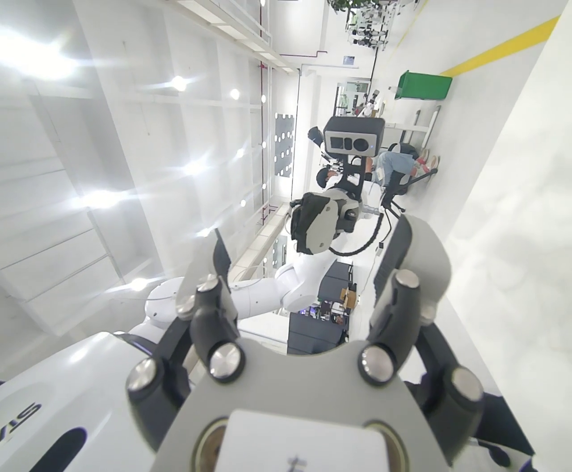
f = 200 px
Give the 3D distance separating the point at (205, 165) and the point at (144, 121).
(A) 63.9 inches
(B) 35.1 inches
A
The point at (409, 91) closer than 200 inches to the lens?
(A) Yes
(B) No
A
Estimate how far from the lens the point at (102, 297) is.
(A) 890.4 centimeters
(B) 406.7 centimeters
B
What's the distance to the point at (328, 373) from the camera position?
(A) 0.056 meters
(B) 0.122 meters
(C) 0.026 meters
A
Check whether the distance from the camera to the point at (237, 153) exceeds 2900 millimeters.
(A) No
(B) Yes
B
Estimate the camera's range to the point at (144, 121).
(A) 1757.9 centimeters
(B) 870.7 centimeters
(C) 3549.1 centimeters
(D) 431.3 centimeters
D
